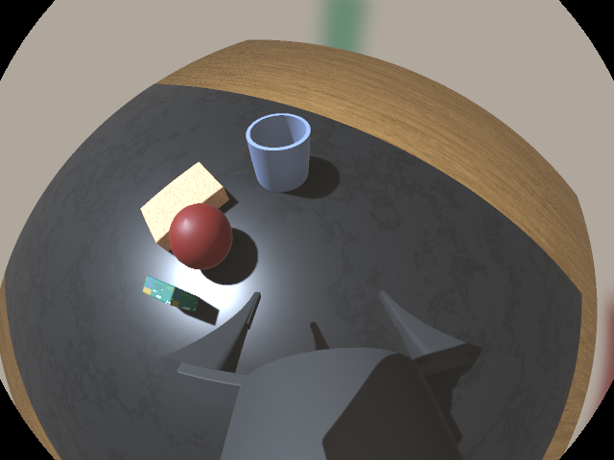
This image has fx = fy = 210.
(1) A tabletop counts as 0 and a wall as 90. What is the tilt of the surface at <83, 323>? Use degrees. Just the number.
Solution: 0
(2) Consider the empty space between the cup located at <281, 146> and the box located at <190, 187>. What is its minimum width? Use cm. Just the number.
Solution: 4.6
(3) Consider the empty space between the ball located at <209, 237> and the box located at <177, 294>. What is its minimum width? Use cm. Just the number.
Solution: 2.4
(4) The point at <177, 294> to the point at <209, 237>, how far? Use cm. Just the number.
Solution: 6.3
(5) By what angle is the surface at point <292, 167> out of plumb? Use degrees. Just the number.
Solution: 1
